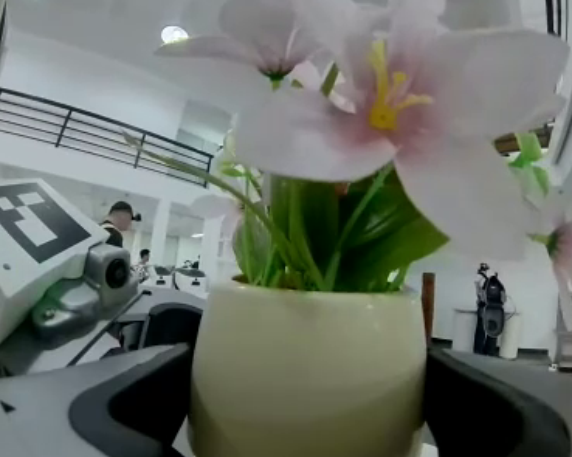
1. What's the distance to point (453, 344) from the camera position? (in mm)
~2823 mm
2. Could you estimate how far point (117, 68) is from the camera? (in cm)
~332.2 cm
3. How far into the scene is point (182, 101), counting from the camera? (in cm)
~436.2 cm
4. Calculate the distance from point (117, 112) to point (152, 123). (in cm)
~68.6 cm
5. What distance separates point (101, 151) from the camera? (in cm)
~334.8 cm
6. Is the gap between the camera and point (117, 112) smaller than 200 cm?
no
